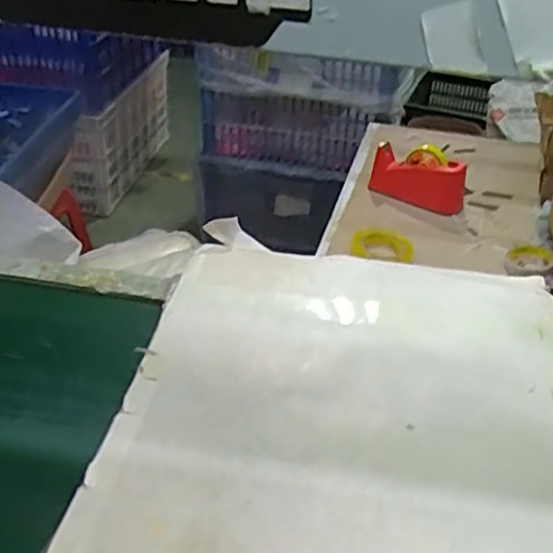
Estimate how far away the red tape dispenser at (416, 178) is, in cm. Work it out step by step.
Opposite edges: (372, 167), (464, 193)
Actual span ≈ 19.7 cm
Span in the image = sqrt((464 - 372)^2 + (193 - 167)^2) = 96 px
Focal length ≈ 660 px
Depth = focal length * actual span / span in the image = 660 * 19.7 / 96 = 135.4 cm
